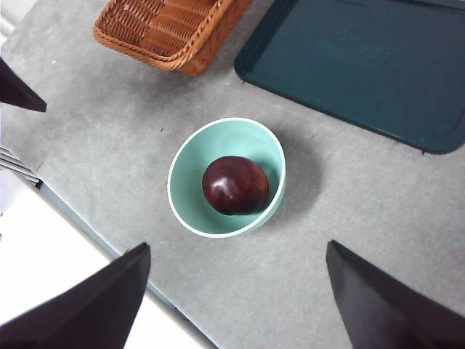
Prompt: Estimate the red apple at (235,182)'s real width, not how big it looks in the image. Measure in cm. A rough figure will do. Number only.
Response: 6

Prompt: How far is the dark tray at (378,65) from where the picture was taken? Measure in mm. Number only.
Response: 343

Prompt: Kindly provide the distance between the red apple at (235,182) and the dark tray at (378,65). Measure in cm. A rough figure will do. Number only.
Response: 20

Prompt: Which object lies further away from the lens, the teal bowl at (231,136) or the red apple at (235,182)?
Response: teal bowl

